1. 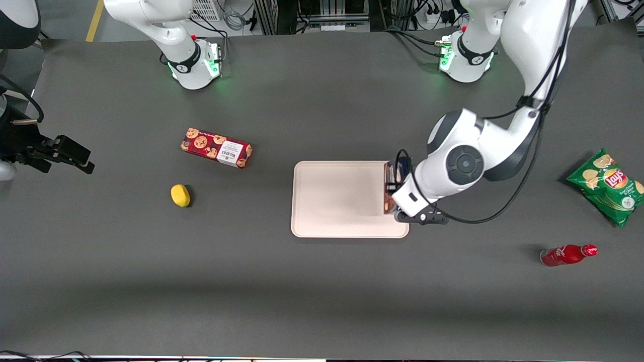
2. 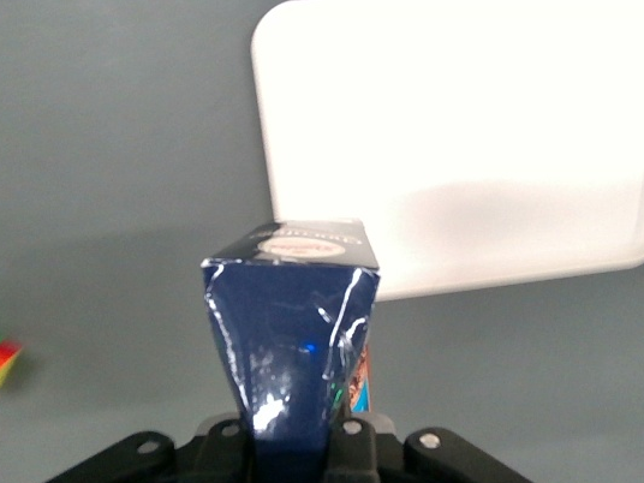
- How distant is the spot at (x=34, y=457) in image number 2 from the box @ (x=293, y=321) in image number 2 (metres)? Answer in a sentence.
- The straight-line distance between the box @ (x=293, y=321) in image number 2 and the spot at (x=34, y=457) in image number 2 is 0.437 m.
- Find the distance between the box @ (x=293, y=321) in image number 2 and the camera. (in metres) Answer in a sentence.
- In camera coordinates, the box @ (x=293, y=321) in image number 2 has a depth of 0.109 m.
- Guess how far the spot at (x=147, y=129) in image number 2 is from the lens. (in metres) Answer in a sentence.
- Looking through the camera, the spot at (x=147, y=129) in image number 2 is about 0.325 m away.
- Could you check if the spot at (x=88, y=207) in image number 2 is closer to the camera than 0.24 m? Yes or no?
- no
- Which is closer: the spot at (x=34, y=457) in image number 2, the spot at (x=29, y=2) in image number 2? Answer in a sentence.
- Of the spot at (x=34, y=457) in image number 2 and the spot at (x=29, y=2) in image number 2, nearest the camera position is the spot at (x=29, y=2) in image number 2.
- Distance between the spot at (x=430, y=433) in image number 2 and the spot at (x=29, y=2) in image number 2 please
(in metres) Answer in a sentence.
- The Euclidean distance from the spot at (x=430, y=433) in image number 2 to the spot at (x=29, y=2) in image number 2 measures 0.339 m.
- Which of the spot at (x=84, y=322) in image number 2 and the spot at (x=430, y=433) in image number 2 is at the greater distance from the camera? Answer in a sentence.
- Of the spot at (x=84, y=322) in image number 2 and the spot at (x=430, y=433) in image number 2, the one with the larger depth is the spot at (x=84, y=322) in image number 2.
